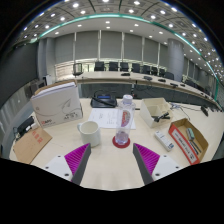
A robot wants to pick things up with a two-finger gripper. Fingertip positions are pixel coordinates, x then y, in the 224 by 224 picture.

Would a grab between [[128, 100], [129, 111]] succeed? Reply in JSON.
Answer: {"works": true}

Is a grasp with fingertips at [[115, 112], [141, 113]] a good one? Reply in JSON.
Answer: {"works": false, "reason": "misses"}

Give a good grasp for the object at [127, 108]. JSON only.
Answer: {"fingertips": [[114, 105], [138, 106]]}

